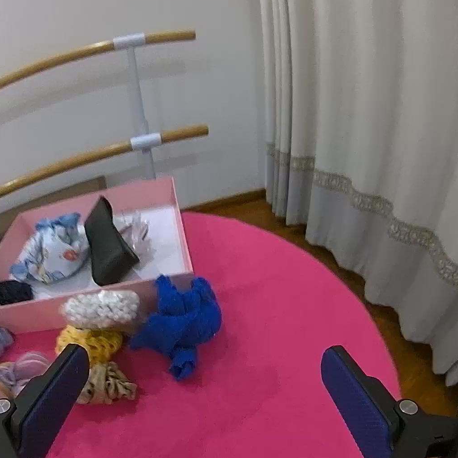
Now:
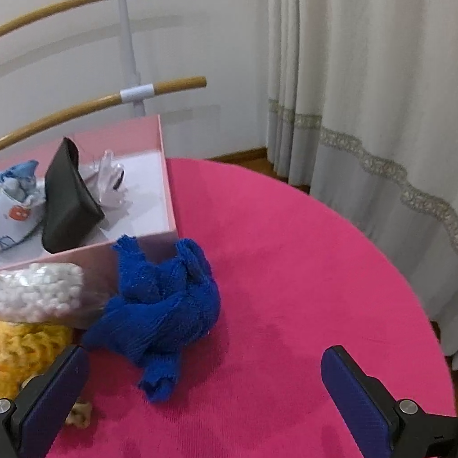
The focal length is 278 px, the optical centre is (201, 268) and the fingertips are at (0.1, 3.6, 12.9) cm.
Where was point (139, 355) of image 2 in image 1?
[170, 349]
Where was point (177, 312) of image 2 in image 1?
[195, 321]
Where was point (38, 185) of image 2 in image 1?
[79, 232]
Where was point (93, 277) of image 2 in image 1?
[141, 301]
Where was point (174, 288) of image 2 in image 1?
[193, 307]
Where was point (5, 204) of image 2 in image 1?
[59, 247]
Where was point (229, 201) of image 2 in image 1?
[228, 248]
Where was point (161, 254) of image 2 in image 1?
[184, 286]
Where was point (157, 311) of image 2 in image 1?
[183, 320]
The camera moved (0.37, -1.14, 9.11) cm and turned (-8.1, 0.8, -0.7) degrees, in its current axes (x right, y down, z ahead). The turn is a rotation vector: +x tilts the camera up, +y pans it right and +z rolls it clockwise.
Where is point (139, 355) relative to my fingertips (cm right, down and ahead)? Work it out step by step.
Match in image 1: (170, 349)
Lens distortion: small
Corrected for the turn = (170, 349) rotated by (8.1, -0.8, 0.7) degrees = (166, 307)
Shift in y = 307 - 355 = -48 px
Pixels from centre = 307 - 268 = 39 px
Depth = (focal length * move down - pixels from centre * move ahead) / shift = (278 * (-1.14) - 39 * 9.11) / (-48) = (-316.92 - 355.29) / (-48) = -672.21 / (-48) = 14.0 cm
Right of the camera ≈ -3.3 cm
Down from the camera ≈ 4.6 cm
From the fingertips = (right, down, depth) - fingertips = (-3.3, 4.6, 14.0) - (0.1, 3.6, 12.9) = (-3.4, 1.0, 1.1) cm
If I closed now, would that point be between the fingertips? maybe
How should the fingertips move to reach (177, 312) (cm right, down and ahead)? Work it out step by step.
Match in image 1: (195, 321)
Lens distortion: small
Corrected for the turn = (195, 321) rotated by (8.1, -0.8, 0.7) degrees = (191, 281)
Shift in y = 281 - 312 = -31 px
Pixels from centre = 281 - 268 = 13 px
Depth = (focal length * move down - pixels from centre * move ahead) / shift = (278 * (-1.14) - 13 * 9.11) / (-31) = (-316.92 - 118.43) / (-31) = -435.35 / (-31) = 14.0 cm
Right of the camera = (x - centre x) * depth / focal length = (177 - 201) * 14.0 / 278 = -1.2 cm
Down from the camera = (y - centre y) * depth / focal length = (312 - 268) * 14.0 / 278 = 2.2 cm
From the fingertips = (right, down, depth) - fingertips = (-1.2, 2.2, 14.0) - (0.1, 3.6, 12.9) = (-1.3, -1.4, 1.1) cm
If I closed now, would that point be between the fingertips? maybe
